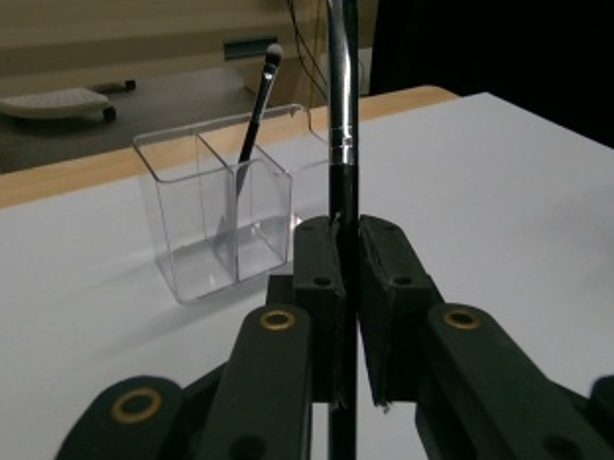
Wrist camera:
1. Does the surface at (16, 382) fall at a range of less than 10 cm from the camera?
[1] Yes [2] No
[2] No
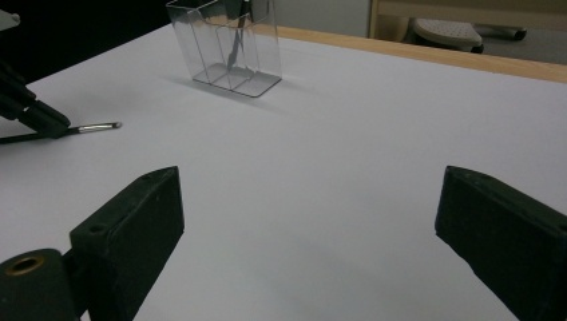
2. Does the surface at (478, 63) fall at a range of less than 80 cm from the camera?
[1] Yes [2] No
[1] Yes
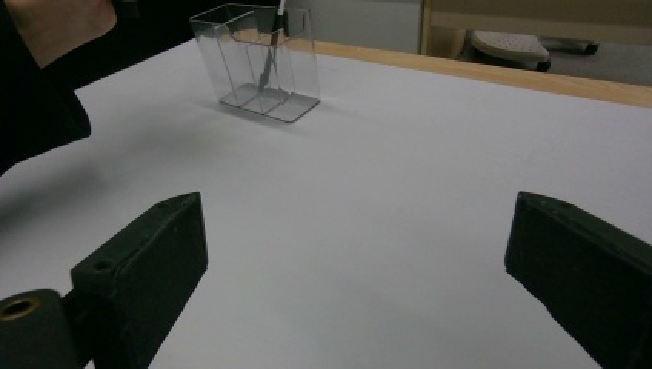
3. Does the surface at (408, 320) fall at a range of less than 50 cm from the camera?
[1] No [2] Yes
[2] Yes
